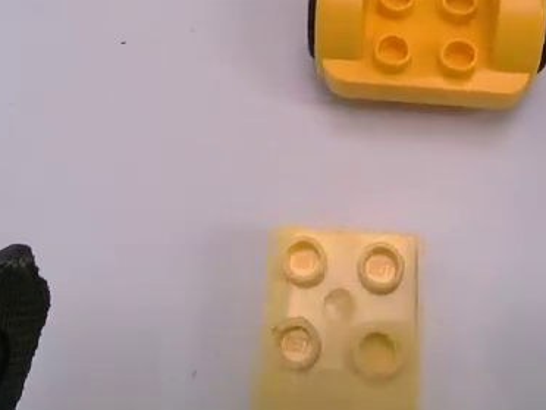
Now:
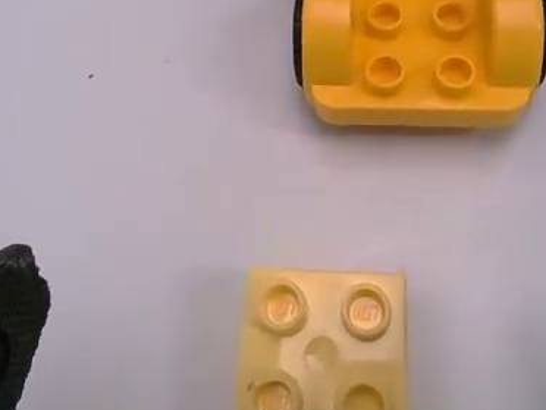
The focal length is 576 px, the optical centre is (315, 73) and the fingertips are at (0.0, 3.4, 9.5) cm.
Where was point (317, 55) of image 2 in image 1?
[330, 30]
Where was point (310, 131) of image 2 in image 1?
[321, 103]
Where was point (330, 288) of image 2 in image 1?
[349, 245]
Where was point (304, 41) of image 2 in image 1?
[318, 17]
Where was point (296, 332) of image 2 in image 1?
[316, 284]
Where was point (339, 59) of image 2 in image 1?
[351, 36]
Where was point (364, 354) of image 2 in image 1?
[379, 306]
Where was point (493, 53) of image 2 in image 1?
[496, 39]
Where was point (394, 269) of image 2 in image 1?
[407, 231]
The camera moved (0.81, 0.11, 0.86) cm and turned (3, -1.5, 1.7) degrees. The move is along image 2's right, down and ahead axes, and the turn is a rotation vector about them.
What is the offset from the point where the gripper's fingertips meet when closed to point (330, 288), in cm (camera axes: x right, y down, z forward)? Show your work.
In image 1: (349, 245)
Lens distortion: small
With the camera's turn undone = (349, 245) rotated by (-3, 1.5, -1.7) degrees = (371, 277)
Disparity in x = 371 - 330 = 41 px
Pixels from centre = 371 - 315 = 56 px
Depth = (focal length × move right - pixels from centre × move ahead) / disparity = (576 × 0.81 - 56 × 0.86) / 41 = (466.56 - 48.16) / 41 = 418.4 / 41 = 10.2 cm
Right of the camera = (x - centre x) × depth / focal length = (330 - 315) × 10.2 / 576 = 0.3 cm
Down from the camera = (y - centre y) × depth / focal length = (288 - 73) × 10.2 / 576 = 3.8 cm
Offset = (right, down, depth) - fingertips = (0.3, 3.8, 10.2) - (0.0, 3.4, 9.5) = (0.3, 0.4, 0.7) cm
Would closing now pinch that exact spot? yes
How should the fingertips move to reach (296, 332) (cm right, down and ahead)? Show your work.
In image 1: (316, 284)
Lens distortion: small
With the camera's turn undone = (316, 284) rotated by (-3, 1.5, -1.7) degrees = (338, 319)
Disparity in x = 338 - 296 = 42 px
Pixels from centre = 338 - 315 = 23 px
Depth = (focal length × move right - pixels from centre × move ahead) / disparity = (576 × 0.81 - 23 × 0.86) / 42 = (466.56 - 19.78) / 42 = 446.78 / 42 = 10.6 cm
Right of the camera = (x - centre x) × depth / focal length = (296 - 315) × 10.6 / 576 = -0.3 cm
Down from the camera = (y - centre y) × depth / focal length = (332 - 73) × 10.6 / 576 = 4.8 cm
Offset = (right, down, depth) - fingertips = (-0.3, 4.8, 10.6) - (0.0, 3.4, 9.5) = (-0.3, 1.4, 1.1) cm
Would closing now pinch that exact spot? maybe
